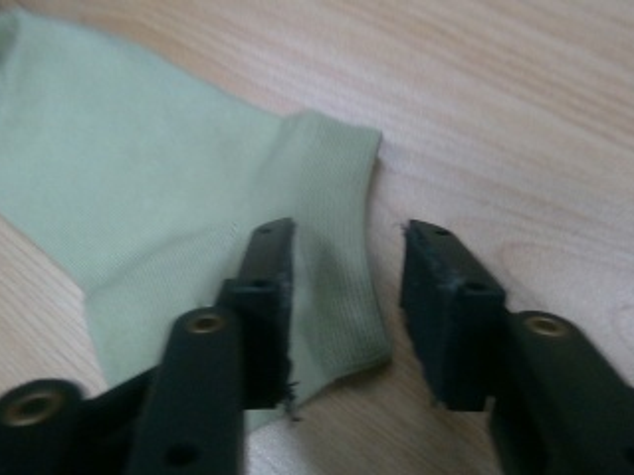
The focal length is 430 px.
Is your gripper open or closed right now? It is open.
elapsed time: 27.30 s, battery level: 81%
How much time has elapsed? 27.30 s
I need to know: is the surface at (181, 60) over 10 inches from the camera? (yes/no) no
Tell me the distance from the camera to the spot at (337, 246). 4.1 inches
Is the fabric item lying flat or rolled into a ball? It is lying mostly flat on the surface.
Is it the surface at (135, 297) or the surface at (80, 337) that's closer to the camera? the surface at (135, 297)
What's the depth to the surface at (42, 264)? 5.2 inches
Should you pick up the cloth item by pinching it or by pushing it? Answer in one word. Pinching
